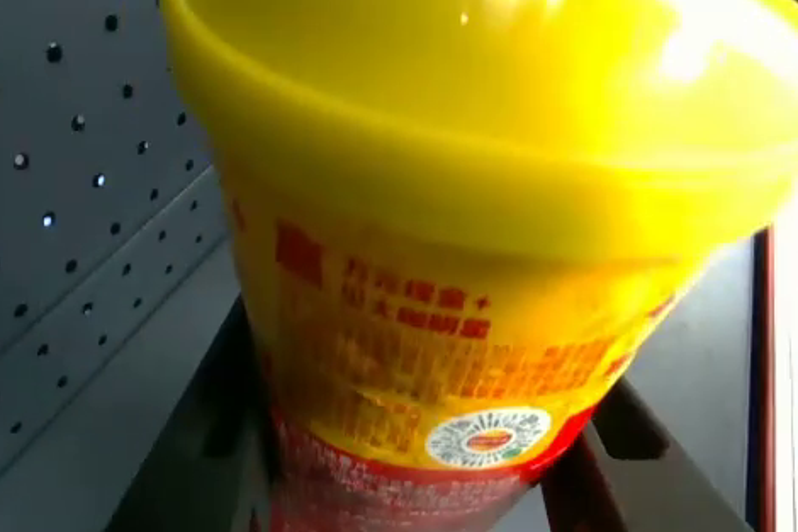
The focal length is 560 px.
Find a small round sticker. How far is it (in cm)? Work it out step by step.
Location: (479, 439)
Edge pixels: (427, 451), (548, 427)
Size in pixels = sqrt((548 - 427)^2 + (451 - 427)^2) = 123 px
True size: about 1.5 cm
Depth = focal length * true size / size in pixels = 560 * 1.5 / 123 = 6.8 cm
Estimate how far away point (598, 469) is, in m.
0.077
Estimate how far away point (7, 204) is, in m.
0.195
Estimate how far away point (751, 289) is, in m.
0.323
